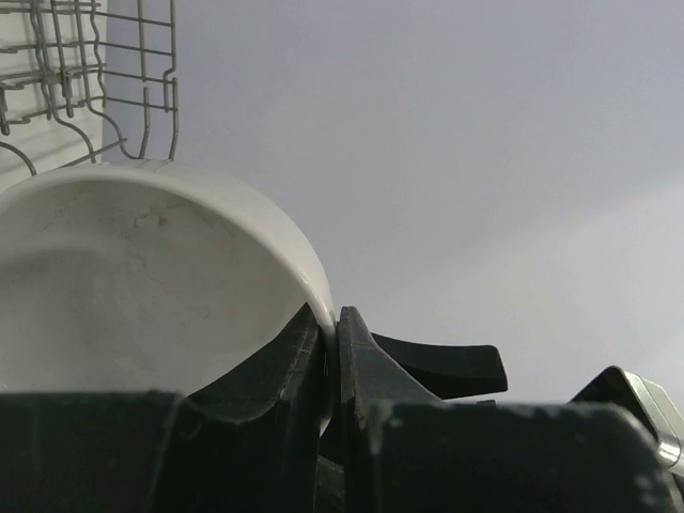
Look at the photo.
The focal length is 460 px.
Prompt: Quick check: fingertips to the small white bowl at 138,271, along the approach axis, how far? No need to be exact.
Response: 2 centimeters

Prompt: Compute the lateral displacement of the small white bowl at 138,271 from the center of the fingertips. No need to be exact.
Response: left: 7 centimeters

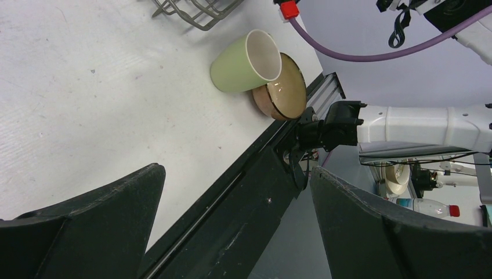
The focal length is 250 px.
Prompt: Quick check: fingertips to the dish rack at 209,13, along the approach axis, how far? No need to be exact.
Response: 26 centimeters

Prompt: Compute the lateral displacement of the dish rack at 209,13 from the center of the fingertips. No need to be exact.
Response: left: 5 centimeters

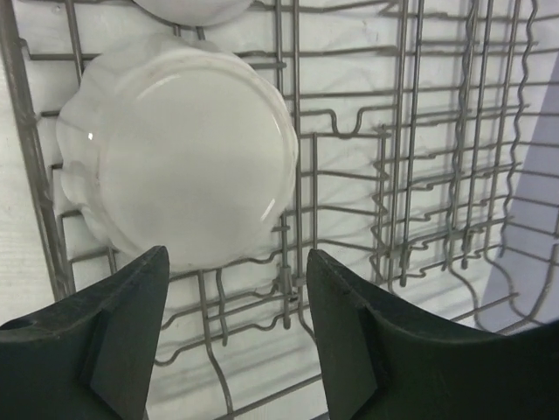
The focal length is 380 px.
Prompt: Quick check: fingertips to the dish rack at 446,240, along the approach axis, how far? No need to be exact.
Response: 14 centimeters

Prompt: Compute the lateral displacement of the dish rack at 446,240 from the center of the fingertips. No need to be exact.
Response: right: 21 centimeters

